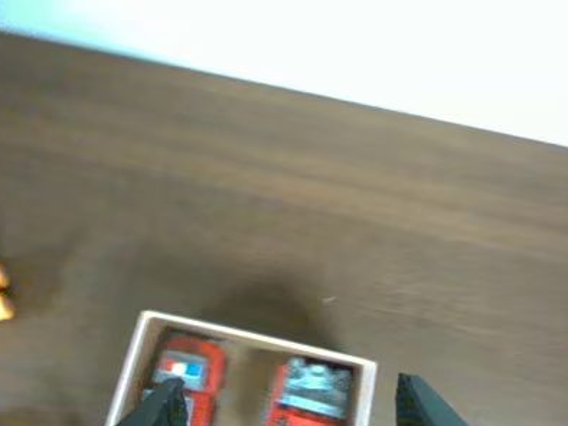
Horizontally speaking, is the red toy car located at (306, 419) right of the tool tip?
Yep.

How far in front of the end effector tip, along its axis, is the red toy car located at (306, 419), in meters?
0.214 m.

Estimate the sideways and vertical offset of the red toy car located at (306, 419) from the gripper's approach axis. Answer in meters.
Right by 0.022 m, down by 0.230 m.

